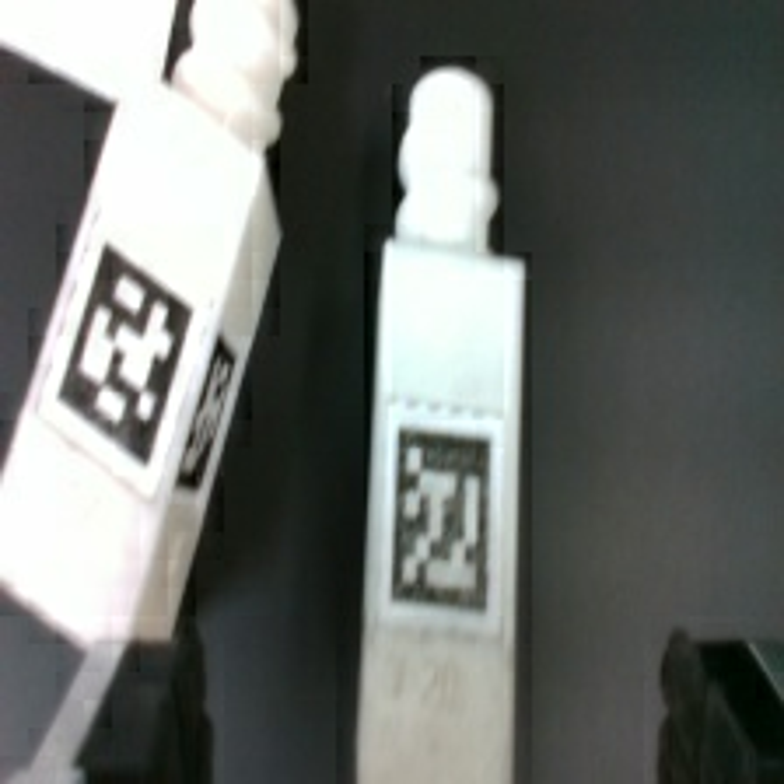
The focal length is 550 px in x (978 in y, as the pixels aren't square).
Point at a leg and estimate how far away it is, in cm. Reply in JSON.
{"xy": [449, 421], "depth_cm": 11.3}
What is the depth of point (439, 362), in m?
0.114
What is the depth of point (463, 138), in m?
0.123
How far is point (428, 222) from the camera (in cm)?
12.0
